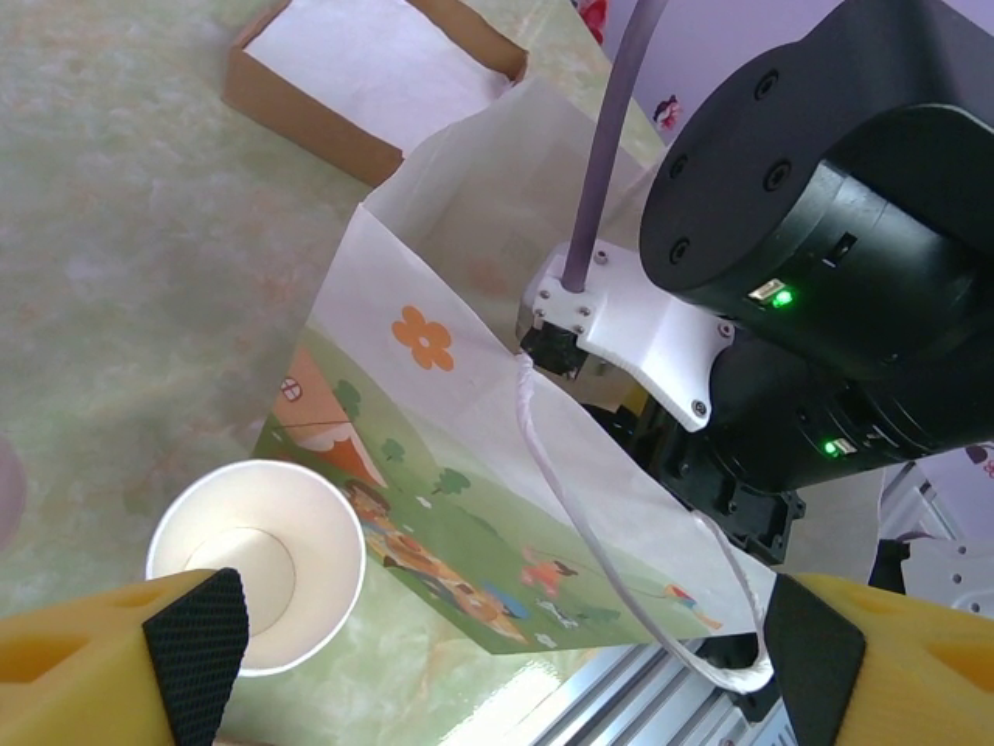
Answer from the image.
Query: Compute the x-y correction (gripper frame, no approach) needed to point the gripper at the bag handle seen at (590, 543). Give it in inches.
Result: The gripper should go 1.2 inches to the right and 3.6 inches down.
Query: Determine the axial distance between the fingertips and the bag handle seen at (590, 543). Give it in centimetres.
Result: 9.7 centimetres or so.
